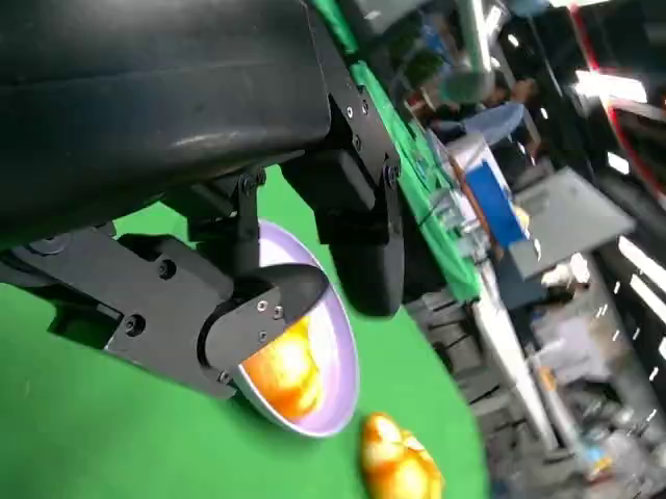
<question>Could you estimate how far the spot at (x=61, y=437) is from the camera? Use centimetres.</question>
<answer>~18.5 centimetres</answer>
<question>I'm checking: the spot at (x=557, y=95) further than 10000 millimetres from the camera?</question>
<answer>nope</answer>
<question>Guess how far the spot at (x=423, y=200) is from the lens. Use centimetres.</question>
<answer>~97.8 centimetres</answer>
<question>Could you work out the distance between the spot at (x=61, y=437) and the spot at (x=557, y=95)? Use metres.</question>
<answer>~5.350 metres</answer>
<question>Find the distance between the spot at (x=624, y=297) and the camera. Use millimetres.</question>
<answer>~3935 millimetres</answer>
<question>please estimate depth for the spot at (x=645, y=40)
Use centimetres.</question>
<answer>~369.6 centimetres</answer>
